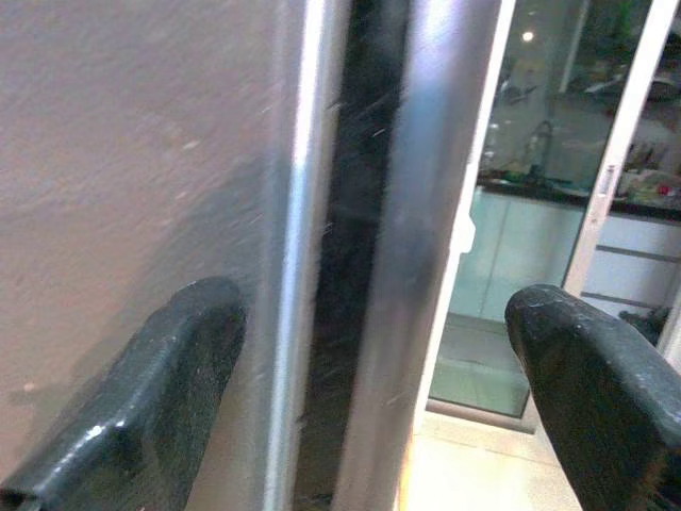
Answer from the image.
Query: How far away from the viewer does the spot at pixel (211, 217) sit? Give it in inches. Answer in JSON.
Result: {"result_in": 3.9}
Query: Could you estimate how far the spot at pixel (640, 459) is from the camera? Give it in inches. Answer in JSON.
Result: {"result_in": 2.3}
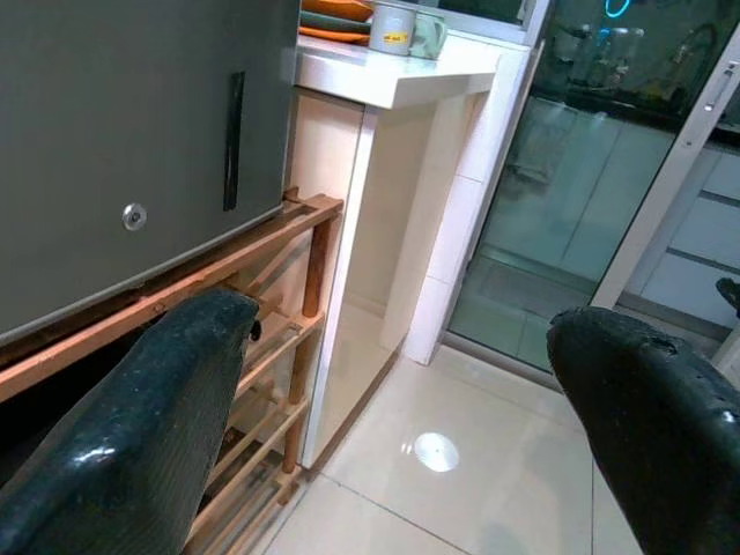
Query: How far away from the viewer does the spot at pixel (327, 174) sit? Give it in inches. Answer in JSON.
Result: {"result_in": 23.3}
Query: Could you estimate how far the spot at pixel (64, 302) is from the camera? Give it in inches. Answer in JSON.
Result: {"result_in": 12.3}
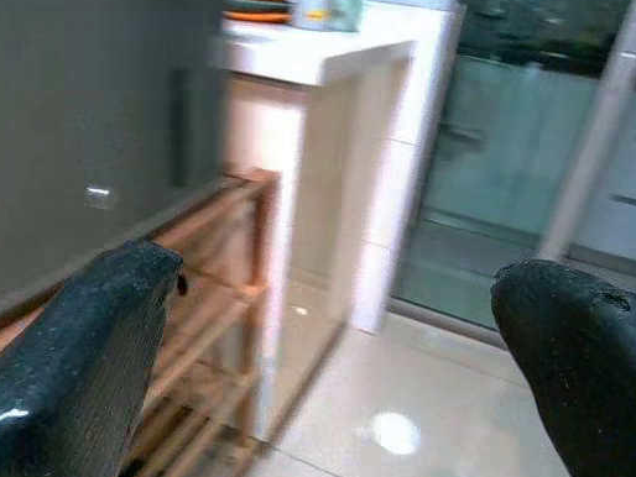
Query: How far away from the viewer does the spot at pixel (354, 472) sit? Give it in inches. Answer in JSON.
Result: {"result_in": 39.8}
Query: Could you estimate how far the spot at pixel (381, 267) is from the camera? Give it in inches. Answer in JSON.
Result: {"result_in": 51.1}
